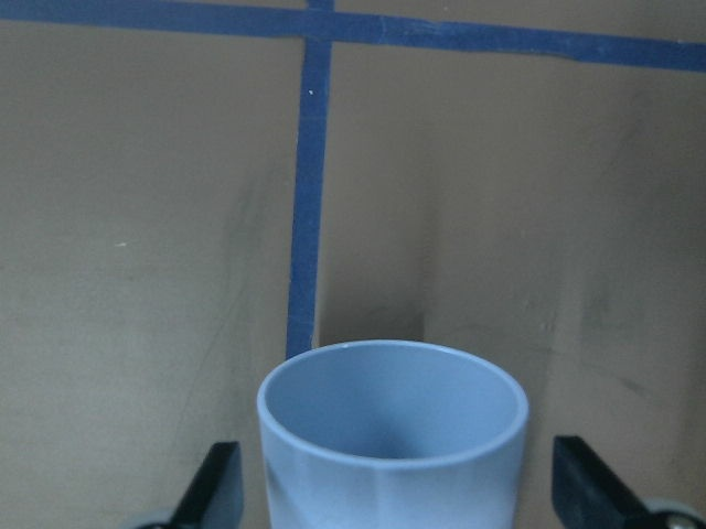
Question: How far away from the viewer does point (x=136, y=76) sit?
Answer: 17.8 centimeters or so.

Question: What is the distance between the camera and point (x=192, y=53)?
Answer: About 17.7 centimeters from the camera.

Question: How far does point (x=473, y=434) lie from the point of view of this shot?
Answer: That's 18.2 centimeters.

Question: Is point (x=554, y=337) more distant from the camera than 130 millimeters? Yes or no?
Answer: Yes.

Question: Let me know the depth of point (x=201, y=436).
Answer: Roughly 19.5 centimeters.

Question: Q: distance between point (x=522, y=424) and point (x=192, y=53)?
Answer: My estimate is 16.4 centimeters.

